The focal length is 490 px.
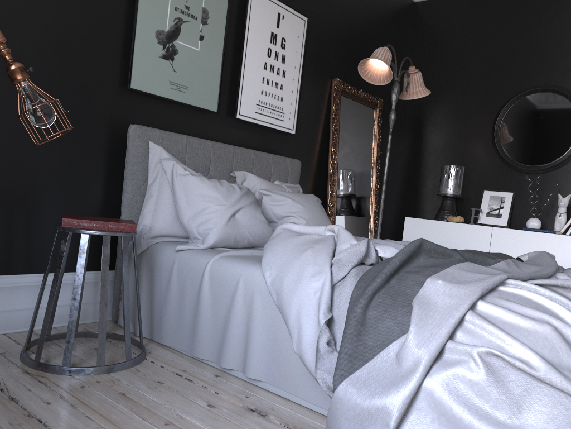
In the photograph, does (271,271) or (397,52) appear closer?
(271,271)

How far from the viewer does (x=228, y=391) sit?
2.32 metres

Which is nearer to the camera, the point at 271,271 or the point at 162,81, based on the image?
the point at 271,271

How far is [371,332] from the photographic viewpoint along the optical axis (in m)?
1.84

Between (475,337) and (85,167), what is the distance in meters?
2.47

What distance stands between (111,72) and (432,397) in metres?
2.69

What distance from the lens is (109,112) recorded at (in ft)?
10.4

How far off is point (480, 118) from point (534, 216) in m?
1.24

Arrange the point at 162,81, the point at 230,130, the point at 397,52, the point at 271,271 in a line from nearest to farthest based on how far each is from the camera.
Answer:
the point at 271,271 → the point at 162,81 → the point at 230,130 → the point at 397,52

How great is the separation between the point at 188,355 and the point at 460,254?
60.6 inches

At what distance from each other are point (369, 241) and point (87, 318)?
1913 millimetres

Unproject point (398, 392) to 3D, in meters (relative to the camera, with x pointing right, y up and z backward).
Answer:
(0.36, -0.54, -1.59)

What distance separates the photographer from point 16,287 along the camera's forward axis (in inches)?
111

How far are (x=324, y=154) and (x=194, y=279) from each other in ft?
8.73

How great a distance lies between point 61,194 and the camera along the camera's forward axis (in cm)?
298

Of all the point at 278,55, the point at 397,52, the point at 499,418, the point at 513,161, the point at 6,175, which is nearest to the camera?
the point at 499,418

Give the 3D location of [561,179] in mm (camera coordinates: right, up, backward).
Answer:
(2811, 455, -5031)

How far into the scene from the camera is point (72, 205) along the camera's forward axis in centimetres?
305

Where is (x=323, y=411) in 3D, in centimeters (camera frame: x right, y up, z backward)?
(17, -82, -216)

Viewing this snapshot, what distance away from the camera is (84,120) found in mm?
3041

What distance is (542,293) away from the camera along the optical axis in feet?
6.35

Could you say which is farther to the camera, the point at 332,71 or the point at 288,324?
the point at 332,71

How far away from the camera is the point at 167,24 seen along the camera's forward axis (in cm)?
336
